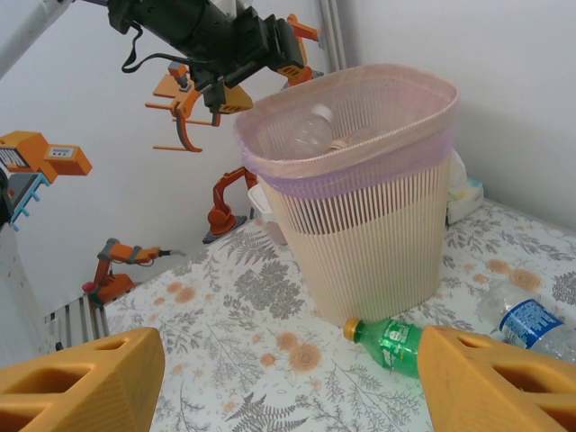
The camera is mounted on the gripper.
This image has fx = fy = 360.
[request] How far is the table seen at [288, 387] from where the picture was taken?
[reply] I'd estimate 479 mm.
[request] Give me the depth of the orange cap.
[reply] Looks like 476 mm.
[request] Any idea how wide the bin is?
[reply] My estimate is 213 mm.
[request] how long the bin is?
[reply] 367 mm.
